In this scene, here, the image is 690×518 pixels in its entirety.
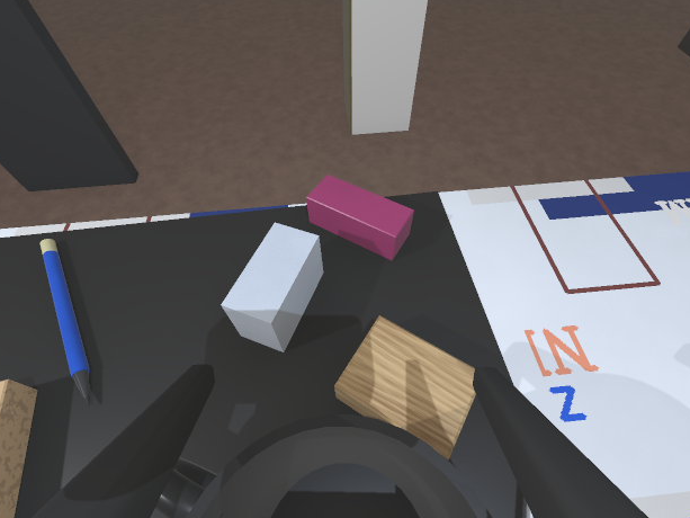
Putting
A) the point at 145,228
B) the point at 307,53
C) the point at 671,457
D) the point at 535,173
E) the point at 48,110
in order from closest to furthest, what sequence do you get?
1. the point at 671,457
2. the point at 145,228
3. the point at 48,110
4. the point at 535,173
5. the point at 307,53

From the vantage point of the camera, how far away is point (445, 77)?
6.746 feet

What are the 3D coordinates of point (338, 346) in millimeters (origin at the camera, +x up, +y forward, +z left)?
(-51, 209, 4)

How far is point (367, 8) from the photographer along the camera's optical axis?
1317 mm

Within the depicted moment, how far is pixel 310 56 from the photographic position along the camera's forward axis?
222.0cm

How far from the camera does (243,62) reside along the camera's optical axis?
219.5cm

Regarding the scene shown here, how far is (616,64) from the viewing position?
210.0cm

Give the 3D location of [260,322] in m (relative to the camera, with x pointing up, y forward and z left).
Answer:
(-0.032, 0.179, 0.042)

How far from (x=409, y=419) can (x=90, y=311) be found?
7.99 inches

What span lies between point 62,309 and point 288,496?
0.17 meters

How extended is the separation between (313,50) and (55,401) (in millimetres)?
2509

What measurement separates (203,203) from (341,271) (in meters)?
1.44

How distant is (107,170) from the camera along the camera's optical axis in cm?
152.0

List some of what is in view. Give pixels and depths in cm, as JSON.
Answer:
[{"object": "block", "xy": [409, 385], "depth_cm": 17.1}, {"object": "pen", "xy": [66, 318], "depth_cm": 21.3}]

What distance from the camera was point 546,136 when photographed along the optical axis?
1731 millimetres

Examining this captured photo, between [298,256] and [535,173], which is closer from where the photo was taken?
[298,256]

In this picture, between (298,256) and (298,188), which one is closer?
(298,256)

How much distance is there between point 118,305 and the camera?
0.742ft
